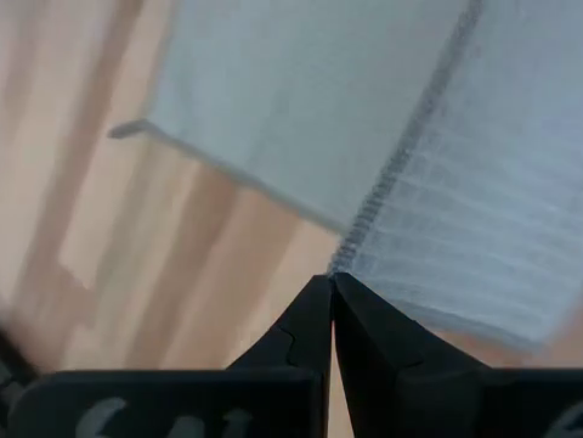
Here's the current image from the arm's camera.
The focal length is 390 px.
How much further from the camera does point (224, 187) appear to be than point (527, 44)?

~0.081 meters

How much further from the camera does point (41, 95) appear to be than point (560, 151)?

~0.155 meters

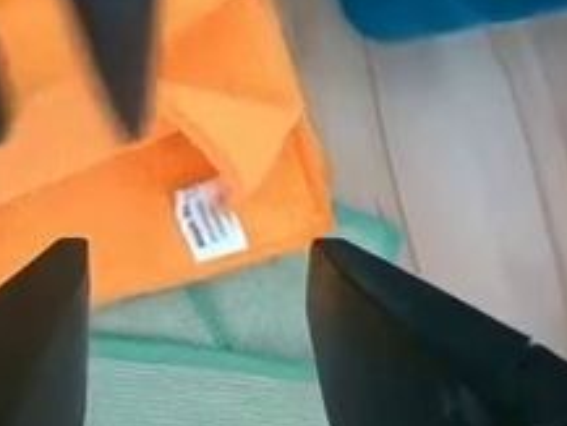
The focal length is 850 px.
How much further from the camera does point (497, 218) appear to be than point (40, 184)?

~0.098 meters

